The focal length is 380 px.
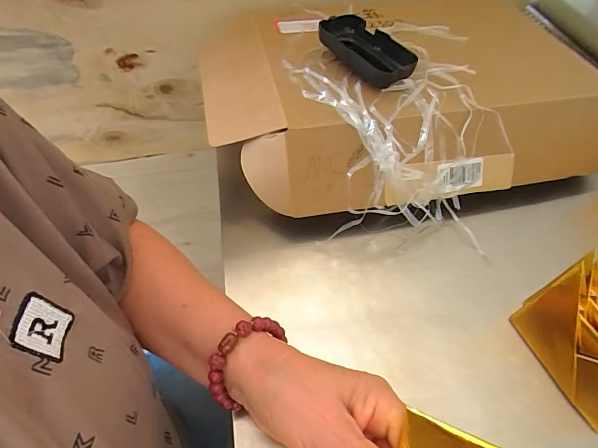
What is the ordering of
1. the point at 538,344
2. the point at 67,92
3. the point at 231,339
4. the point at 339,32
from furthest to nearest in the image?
the point at 67,92 > the point at 339,32 > the point at 538,344 > the point at 231,339

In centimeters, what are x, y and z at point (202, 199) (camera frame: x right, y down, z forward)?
(-21.2, -5.3, 84.2)

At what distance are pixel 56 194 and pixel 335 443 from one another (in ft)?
0.70

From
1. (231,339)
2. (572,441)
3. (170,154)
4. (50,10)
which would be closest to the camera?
(231,339)

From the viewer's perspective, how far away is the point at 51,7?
0.48m

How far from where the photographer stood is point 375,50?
1.362 ft

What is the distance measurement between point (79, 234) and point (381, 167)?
0.792 ft

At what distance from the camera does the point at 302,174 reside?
360mm

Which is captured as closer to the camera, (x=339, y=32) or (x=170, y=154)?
(x=339, y=32)

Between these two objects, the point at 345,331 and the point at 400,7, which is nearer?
the point at 345,331

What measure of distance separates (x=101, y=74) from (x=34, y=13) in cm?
10.3

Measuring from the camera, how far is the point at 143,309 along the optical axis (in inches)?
11.84

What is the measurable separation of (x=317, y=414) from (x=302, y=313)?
12.7cm

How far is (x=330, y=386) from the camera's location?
0.739ft

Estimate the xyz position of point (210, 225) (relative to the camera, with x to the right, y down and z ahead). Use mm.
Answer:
(-204, 5, 886)

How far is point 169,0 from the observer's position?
1.631 ft

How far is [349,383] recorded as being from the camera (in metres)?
0.23

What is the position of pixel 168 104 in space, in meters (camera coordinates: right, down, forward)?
(-0.212, -0.194, 0.628)

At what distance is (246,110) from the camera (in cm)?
38.5

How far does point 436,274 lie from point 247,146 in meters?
0.22

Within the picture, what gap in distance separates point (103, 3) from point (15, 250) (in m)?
0.43

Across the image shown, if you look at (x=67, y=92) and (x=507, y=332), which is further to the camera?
(x=67, y=92)

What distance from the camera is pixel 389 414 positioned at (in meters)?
0.23
